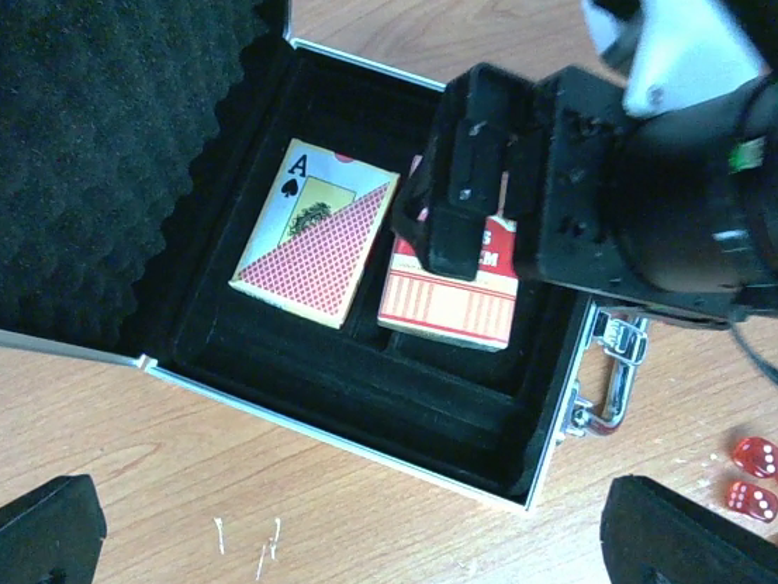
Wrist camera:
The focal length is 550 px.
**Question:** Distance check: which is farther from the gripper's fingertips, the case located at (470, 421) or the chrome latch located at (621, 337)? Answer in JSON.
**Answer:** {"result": "chrome latch"}

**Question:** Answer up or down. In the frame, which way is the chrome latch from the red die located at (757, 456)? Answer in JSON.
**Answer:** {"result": "up"}

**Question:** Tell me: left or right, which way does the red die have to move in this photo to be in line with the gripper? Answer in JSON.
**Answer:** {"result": "left"}

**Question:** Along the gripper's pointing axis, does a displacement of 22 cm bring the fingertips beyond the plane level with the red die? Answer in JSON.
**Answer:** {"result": true}

